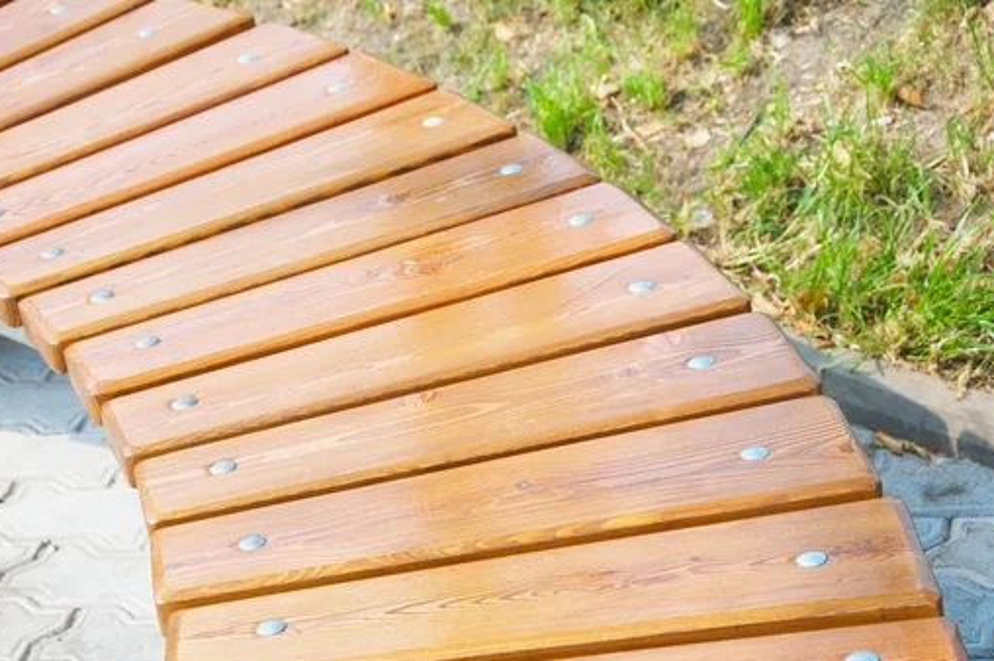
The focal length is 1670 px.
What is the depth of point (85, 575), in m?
3.688
